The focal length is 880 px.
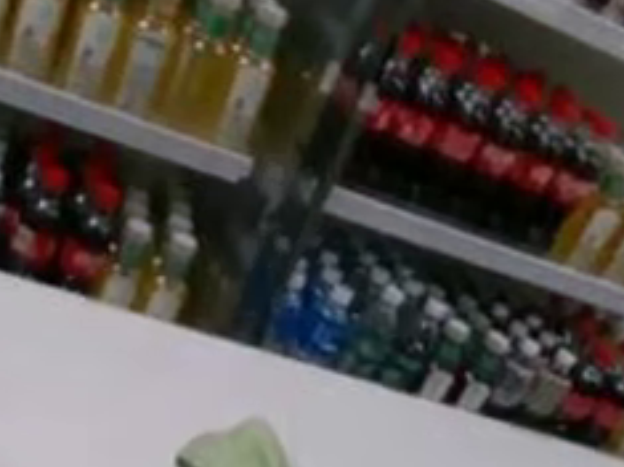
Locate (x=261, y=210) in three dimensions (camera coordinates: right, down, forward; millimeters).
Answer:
(-72, -29, 1203)

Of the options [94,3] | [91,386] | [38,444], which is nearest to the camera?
[38,444]

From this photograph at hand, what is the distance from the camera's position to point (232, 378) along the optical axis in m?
0.486

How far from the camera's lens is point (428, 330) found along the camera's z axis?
141.0 centimetres

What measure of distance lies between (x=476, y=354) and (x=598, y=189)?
32.3 cm

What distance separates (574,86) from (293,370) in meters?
1.302

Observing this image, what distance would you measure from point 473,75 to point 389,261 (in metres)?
0.368

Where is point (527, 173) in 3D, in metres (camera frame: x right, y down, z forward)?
(0.319, -0.086, 1.381)

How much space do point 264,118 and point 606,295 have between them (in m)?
0.638

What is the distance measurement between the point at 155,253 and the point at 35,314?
0.856 meters

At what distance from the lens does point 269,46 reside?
3.996 ft

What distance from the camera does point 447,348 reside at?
1.438 m

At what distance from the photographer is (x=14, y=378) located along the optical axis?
0.391 m

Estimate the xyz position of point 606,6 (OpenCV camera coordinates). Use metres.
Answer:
(0.423, -0.326, 1.362)

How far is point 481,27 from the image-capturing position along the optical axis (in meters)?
1.587

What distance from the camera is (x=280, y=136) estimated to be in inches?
47.36

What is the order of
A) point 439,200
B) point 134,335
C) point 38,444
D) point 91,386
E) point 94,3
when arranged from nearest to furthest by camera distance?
1. point 38,444
2. point 91,386
3. point 134,335
4. point 94,3
5. point 439,200

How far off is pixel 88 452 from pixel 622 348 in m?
1.443

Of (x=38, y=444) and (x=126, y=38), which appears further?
(x=126, y=38)

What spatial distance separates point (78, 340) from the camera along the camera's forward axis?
17.53 inches

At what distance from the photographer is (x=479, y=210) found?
1400 mm
